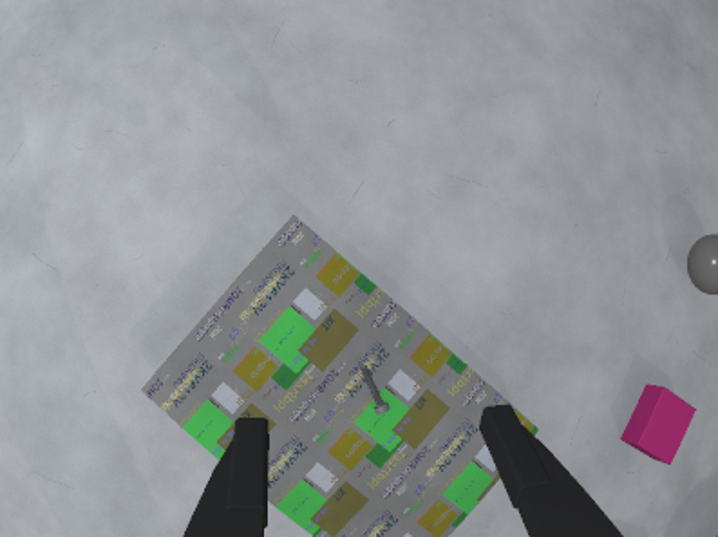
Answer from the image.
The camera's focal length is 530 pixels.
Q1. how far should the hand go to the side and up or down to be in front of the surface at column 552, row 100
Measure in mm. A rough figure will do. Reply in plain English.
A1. The offset is 146 mm to the right and 75 mm up.

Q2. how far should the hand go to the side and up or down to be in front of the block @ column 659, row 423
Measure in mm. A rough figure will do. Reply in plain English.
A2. The offset is 198 mm to the right and 91 mm down.

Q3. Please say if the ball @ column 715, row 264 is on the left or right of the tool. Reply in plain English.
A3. That's right.

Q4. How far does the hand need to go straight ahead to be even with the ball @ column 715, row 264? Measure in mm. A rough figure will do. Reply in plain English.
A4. The ball @ column 715, row 264 is 111 mm ahead.

